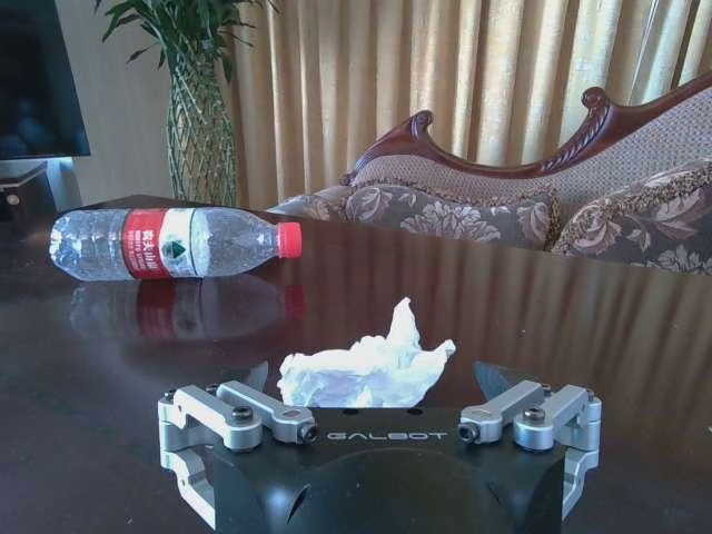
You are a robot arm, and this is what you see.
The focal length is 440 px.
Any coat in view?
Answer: no
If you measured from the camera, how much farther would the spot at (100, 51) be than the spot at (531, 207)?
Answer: roughly 0.94 m
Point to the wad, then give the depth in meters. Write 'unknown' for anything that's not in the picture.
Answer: (364, 368), 0.21 m
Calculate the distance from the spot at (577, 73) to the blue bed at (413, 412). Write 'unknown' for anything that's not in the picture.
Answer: unknown
